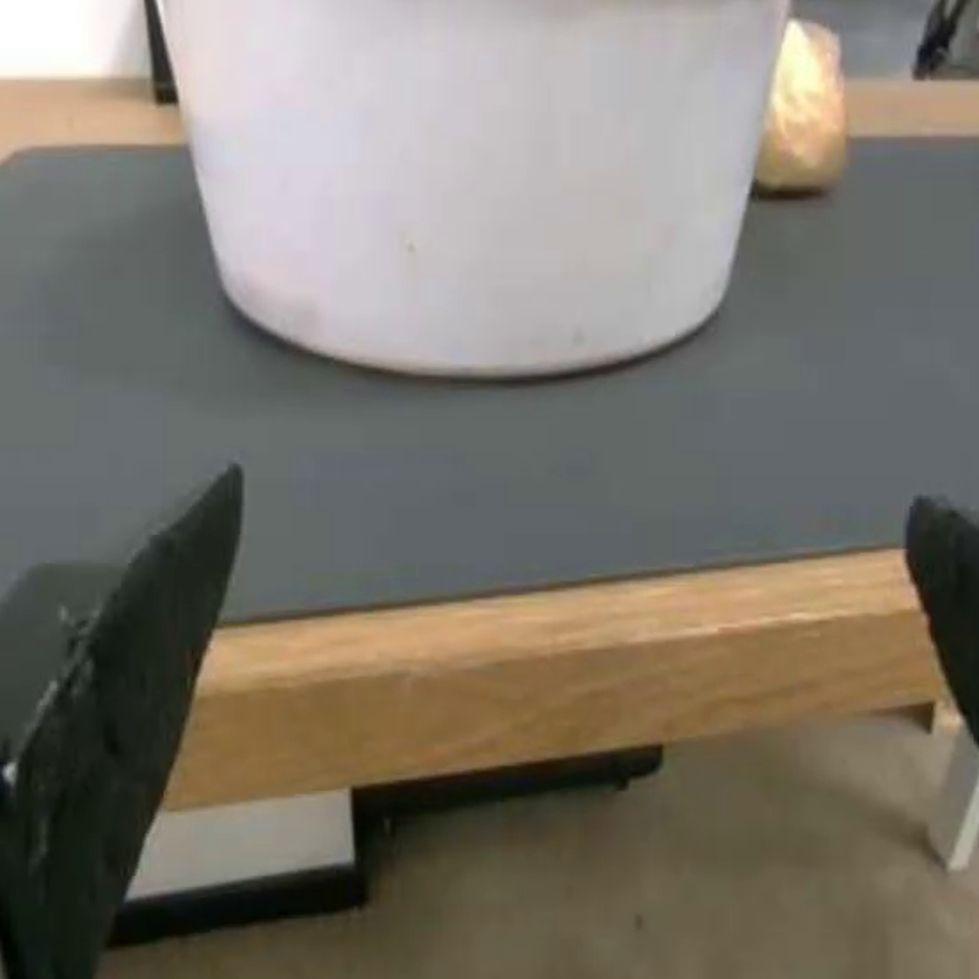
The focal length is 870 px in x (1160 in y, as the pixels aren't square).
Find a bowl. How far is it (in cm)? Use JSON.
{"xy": [469, 128], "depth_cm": 23.6}
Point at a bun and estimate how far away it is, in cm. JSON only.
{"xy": [802, 107], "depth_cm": 44.8}
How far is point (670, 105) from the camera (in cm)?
25.4
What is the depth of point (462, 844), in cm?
119.6
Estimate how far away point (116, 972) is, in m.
1.04
